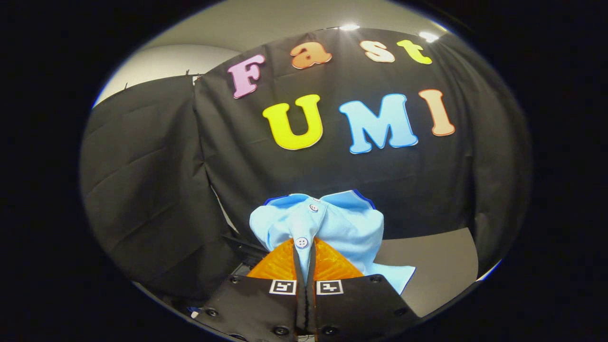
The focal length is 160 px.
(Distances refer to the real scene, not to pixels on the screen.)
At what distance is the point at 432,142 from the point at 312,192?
29.90 inches

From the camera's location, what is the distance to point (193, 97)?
74.4 cm

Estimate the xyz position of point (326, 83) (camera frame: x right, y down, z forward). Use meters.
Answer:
(0.091, -0.560, 0.673)

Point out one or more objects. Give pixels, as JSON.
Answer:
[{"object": "pale wall", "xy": [161, 64]}, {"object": "grey table", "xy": [437, 271]}]

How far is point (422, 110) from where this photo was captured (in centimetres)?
56.1

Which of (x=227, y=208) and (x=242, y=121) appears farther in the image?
(x=227, y=208)

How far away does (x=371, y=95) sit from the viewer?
0.630 meters

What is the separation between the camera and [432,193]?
688mm

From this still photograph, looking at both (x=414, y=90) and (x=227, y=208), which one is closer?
(x=414, y=90)

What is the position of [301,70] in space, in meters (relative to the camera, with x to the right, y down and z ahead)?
(-0.040, -0.682, 0.666)

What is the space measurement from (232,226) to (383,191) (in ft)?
3.355

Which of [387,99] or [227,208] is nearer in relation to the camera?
[387,99]

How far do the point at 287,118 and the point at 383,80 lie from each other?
0.571 m

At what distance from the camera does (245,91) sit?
29.77 inches

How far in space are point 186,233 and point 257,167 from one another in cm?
67.6

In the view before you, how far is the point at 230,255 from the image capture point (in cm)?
85.2

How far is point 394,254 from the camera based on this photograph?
0.450 m

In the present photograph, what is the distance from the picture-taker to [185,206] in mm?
710
